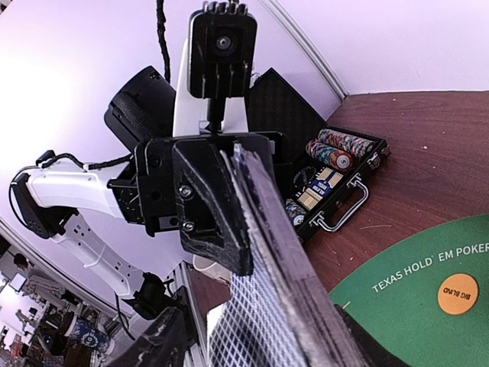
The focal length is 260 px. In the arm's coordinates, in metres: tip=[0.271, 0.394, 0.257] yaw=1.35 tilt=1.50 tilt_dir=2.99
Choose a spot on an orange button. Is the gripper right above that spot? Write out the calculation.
Orange button: pixel (459, 290)
Where the gripper would land: (252, 321)
Error right in the image ≈ 0.100 m
Error up in the image ≈ 0.066 m
Image right, in the arm's axes = (cos(yaw), sin(yaw)) = (cos(1.35), sin(1.35)) = (0.219, 0.976)
Image up, in the arm's axes = (-sin(yaw), cos(yaw)) = (-0.976, 0.219)
Move = error right × image right + error up × image up = 0.100 × (0.219, 0.976) + 0.066 × (-0.976, 0.219) = (-0.043, 0.112) m
Goal = tip + move = (0.271, 0.394) + (-0.043, 0.112) = (0.228, 0.506) m
Distance to move = √((-0.043)² + 0.112²) = 0.120 m
Lined up (within 0.02 m)? 0.120 ≥ 0.02, so no
